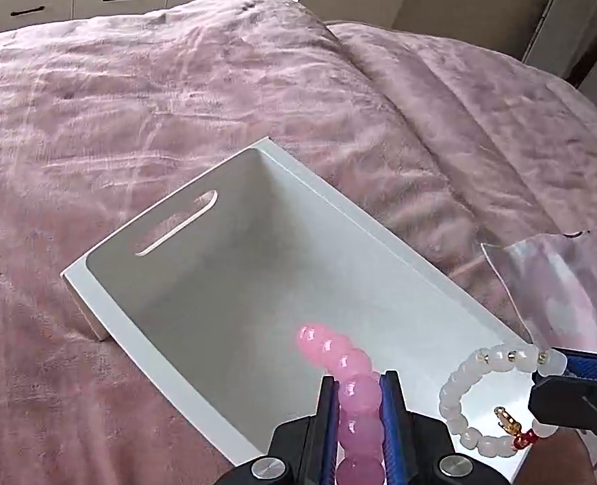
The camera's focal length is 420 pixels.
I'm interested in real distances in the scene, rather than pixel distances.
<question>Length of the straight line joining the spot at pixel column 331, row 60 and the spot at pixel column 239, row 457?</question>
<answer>My estimate is 19.8 inches.</answer>
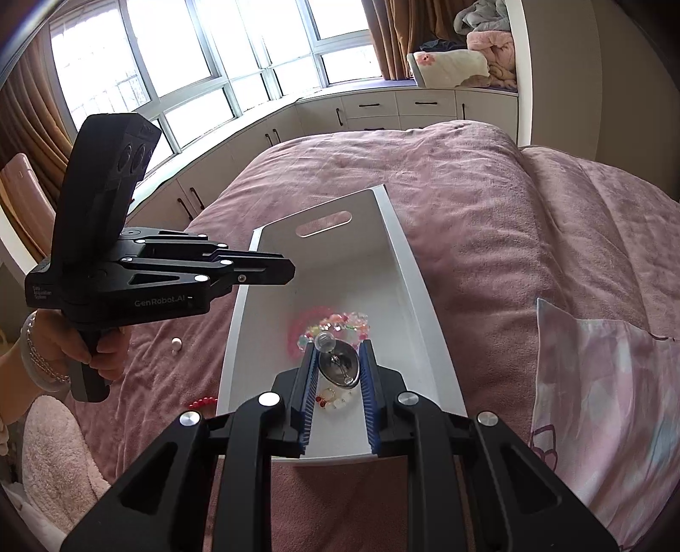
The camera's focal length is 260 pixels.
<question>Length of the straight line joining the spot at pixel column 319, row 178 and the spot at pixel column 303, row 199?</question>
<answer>My estimate is 3.5 inches.</answer>
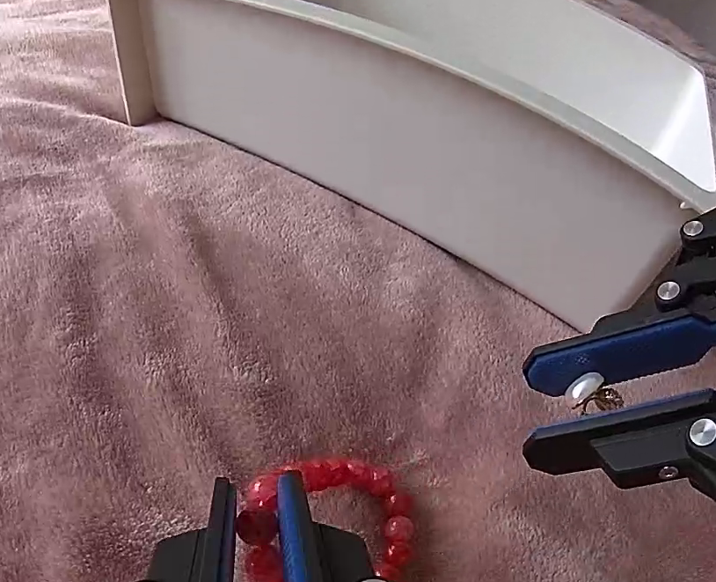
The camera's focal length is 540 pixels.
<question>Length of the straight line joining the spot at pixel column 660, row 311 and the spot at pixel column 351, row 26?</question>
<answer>My estimate is 5.7 inches.</answer>
